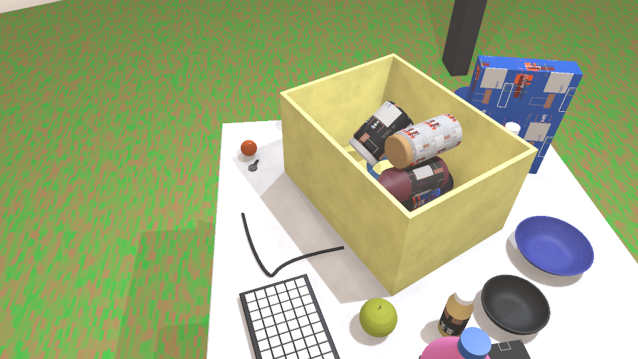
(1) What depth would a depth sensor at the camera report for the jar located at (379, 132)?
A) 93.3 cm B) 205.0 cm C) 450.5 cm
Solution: A) 93.3 cm
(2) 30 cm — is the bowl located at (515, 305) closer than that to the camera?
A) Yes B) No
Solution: B) No
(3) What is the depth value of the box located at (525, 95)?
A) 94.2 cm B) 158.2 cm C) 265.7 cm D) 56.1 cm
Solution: A) 94.2 cm
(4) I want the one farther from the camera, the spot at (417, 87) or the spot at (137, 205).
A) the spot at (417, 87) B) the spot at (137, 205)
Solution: B) the spot at (137, 205)
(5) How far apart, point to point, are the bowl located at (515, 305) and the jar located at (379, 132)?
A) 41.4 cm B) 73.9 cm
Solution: A) 41.4 cm
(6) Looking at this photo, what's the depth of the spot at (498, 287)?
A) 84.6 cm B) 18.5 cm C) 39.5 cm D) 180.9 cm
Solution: A) 84.6 cm
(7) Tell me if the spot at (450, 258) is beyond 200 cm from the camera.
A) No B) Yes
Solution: A) No
